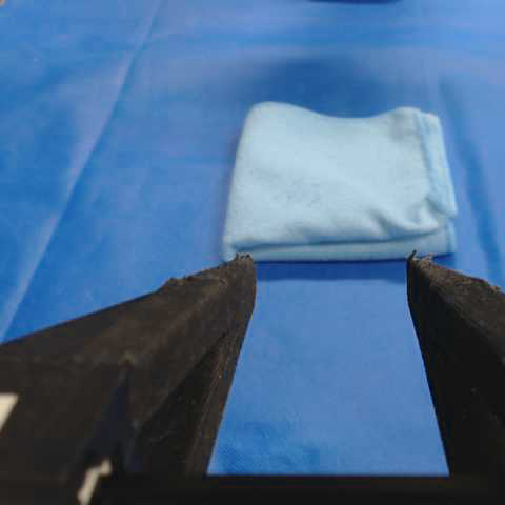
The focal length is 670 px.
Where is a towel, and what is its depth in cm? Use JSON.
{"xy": [326, 188], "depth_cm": 43.4}
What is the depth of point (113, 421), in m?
0.089
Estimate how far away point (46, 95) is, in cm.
56.7
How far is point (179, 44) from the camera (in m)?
0.635
